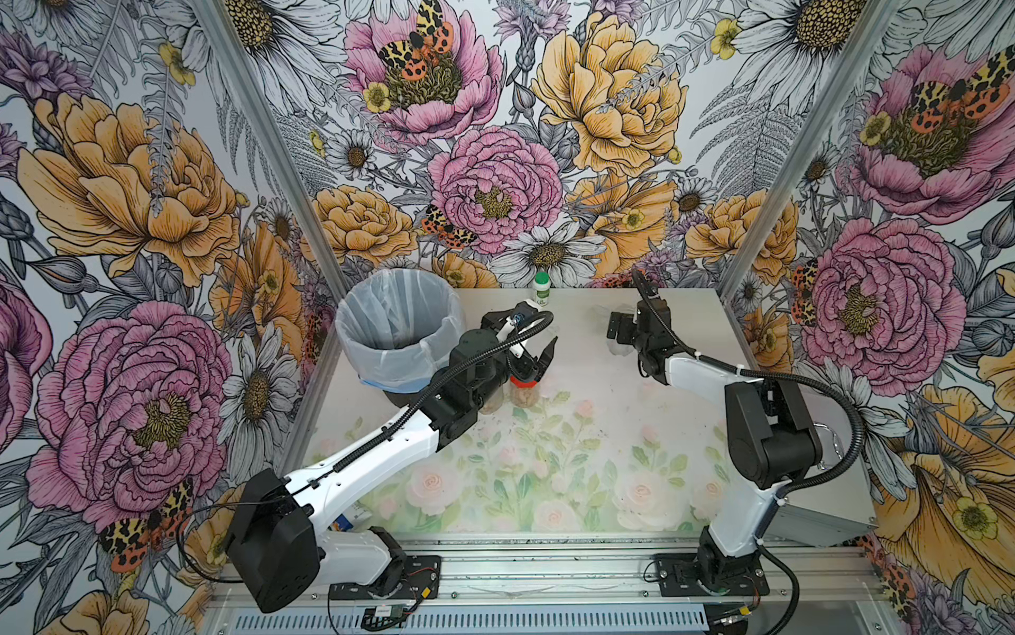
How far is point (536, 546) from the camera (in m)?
0.819
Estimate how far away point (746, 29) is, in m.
0.768
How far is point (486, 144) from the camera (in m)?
0.926
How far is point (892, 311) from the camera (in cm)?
72.3
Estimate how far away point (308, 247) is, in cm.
108.6
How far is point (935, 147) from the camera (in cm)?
64.7
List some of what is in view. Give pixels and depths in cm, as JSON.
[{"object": "black trash bin with liner", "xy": [397, 328], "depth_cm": 98.2}, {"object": "blue white small packet", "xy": [340, 524], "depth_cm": 78.7}, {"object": "small green-cap white bottle", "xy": [542, 280], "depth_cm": 114.9}, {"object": "aluminium front rail frame", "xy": [487, 589], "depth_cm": 74.5}]
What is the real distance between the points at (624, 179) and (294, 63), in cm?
75.3
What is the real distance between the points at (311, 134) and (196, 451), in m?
0.690
